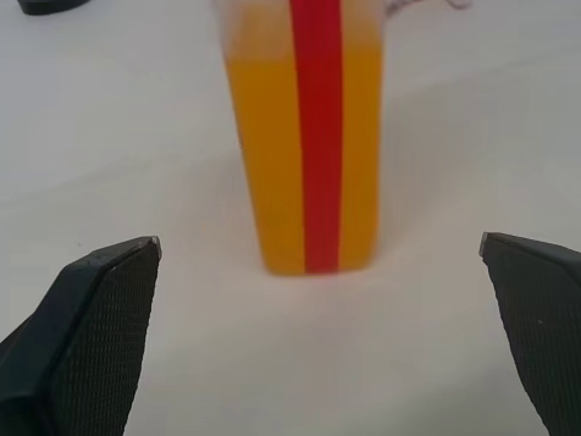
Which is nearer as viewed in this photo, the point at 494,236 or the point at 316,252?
the point at 494,236

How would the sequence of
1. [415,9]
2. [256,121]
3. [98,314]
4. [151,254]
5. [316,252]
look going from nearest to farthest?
1. [98,314]
2. [151,254]
3. [256,121]
4. [316,252]
5. [415,9]

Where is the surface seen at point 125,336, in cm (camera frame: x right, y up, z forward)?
(-2.8, -2.0, 8.2)

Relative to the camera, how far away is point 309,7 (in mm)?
113

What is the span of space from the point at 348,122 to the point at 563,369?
7.9 cm

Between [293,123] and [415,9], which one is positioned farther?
[415,9]

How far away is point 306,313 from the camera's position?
0.506 feet

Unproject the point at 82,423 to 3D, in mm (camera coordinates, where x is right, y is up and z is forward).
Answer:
(-28, -28, 65)

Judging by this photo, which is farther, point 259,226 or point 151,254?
point 259,226

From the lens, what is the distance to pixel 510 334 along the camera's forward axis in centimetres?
9.5

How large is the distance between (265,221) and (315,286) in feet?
0.094

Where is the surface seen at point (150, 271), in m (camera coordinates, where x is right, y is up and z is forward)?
(-0.028, -0.011, 0.098)

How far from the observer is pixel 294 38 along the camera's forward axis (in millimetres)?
117

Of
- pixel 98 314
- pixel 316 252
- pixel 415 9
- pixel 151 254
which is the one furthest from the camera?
pixel 415 9

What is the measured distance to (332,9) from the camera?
11.4cm

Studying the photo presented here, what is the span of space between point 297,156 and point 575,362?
0.279ft

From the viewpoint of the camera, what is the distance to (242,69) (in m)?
0.122

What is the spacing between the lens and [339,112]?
13.0cm

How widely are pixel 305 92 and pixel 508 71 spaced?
0.178 metres

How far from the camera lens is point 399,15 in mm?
327

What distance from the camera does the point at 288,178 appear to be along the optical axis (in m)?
0.142

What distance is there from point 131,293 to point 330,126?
2.83 inches
